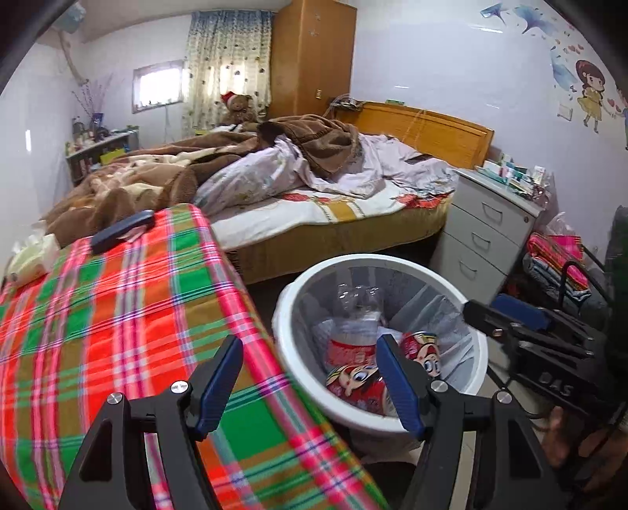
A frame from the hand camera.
### Give a pixel on an unmade bed, and its distance along the optical axis in cm.
[314, 188], 85.4 cm

### Tell me the distance from the viewpoint to the grey drawer cabinet.
Around 79.5 cm.

### Find a red cartoon can. Give the pixel, then the depth in cm.
[353, 383], 19.8 cm

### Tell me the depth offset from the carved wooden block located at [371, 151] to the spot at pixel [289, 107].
This photo doesn't show any carved wooden block.

### Which sits further from the lens, the spot at pixel [291, 196] or the red label located at [349, 348]?
The spot at pixel [291, 196].

### What's the distance from my viewpoint to the spot at pixel [107, 254]?
Around 30.1 cm.

### Does the spot at pixel [261, 97] lie beyond 300 cm of the camera?
No.

